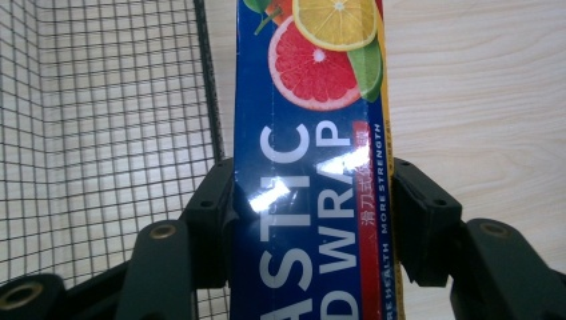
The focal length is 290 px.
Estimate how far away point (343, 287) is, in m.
0.076
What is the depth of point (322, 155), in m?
0.082
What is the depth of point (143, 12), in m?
0.263
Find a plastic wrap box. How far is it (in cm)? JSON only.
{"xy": [310, 166], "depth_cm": 8.2}
